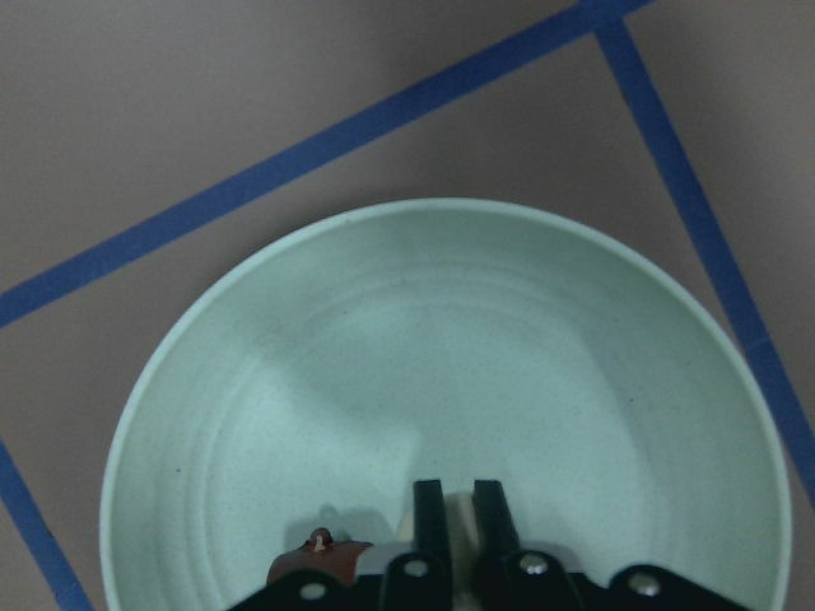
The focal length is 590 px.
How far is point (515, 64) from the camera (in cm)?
18.6
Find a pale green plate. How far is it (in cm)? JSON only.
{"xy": [453, 340], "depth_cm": 18.8}
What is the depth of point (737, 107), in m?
0.186
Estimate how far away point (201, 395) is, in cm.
18.1
